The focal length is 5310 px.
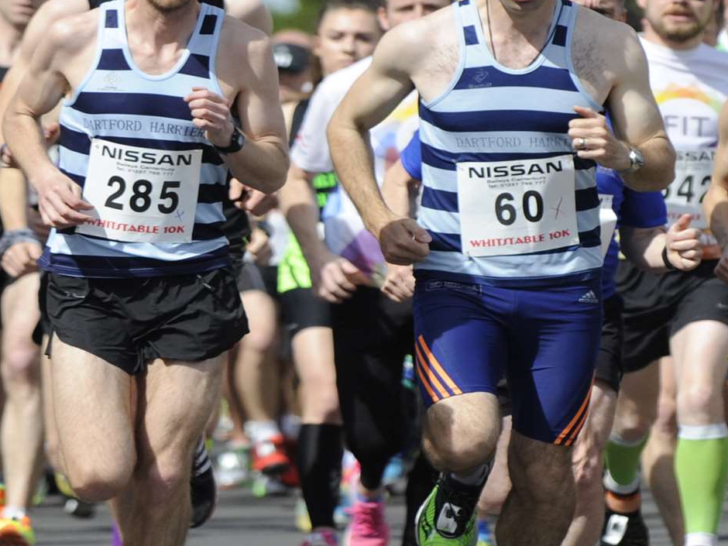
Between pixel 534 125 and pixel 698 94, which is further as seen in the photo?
pixel 698 94

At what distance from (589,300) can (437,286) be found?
421mm

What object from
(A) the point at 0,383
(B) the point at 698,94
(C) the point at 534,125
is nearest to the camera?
(C) the point at 534,125

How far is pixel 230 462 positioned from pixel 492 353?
17625 millimetres

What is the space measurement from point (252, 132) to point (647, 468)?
235 inches

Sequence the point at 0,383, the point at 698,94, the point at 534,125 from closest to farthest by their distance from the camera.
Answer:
the point at 534,125
the point at 698,94
the point at 0,383

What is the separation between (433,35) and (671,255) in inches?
60.2

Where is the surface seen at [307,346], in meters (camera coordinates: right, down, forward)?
(-0.22, 0.29, 20.81)

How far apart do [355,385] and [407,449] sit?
8464 mm

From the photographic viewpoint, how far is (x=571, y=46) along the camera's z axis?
14.4 m

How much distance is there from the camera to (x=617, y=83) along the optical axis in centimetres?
1454

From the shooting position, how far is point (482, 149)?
14.4 meters

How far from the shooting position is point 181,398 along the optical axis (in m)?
14.7

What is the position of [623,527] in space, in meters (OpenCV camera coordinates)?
(0.97, 0.95, 19.85)

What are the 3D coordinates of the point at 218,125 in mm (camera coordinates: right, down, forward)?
(-386, -393, 14112)

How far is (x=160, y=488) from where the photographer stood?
14619 millimetres

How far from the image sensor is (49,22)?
16157 mm

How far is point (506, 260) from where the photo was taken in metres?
14.5

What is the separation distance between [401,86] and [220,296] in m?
0.81

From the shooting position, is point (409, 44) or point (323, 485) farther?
point (323, 485)

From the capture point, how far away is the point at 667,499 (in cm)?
2005

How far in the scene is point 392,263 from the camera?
571 inches
